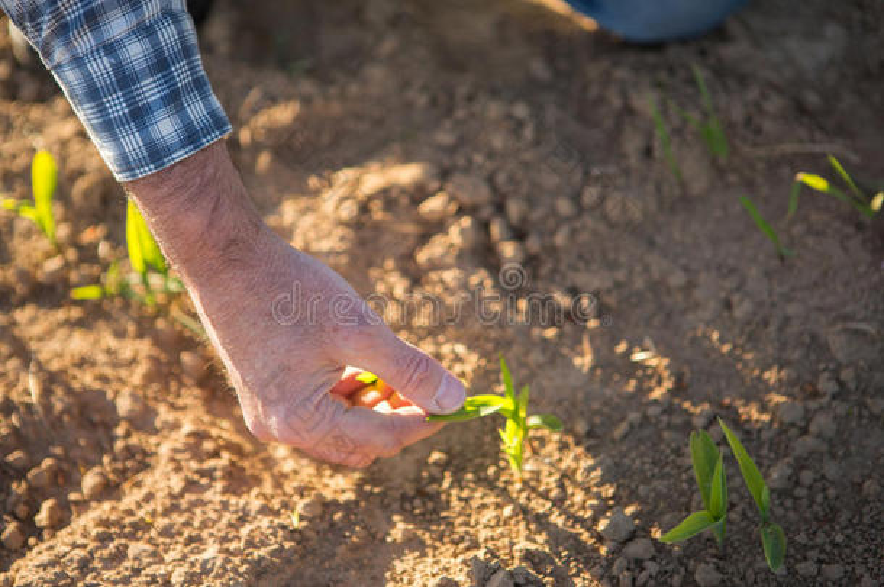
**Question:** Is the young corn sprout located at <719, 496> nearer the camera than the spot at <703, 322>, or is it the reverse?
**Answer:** young corn sprout located at <719, 496>

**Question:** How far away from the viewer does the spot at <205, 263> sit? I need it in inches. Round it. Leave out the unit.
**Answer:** 32

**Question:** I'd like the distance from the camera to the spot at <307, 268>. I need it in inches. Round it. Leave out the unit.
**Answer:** 33

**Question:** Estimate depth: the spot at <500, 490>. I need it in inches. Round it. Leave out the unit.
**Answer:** 36

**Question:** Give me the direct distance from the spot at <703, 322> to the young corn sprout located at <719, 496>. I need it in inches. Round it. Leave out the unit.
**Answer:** 8

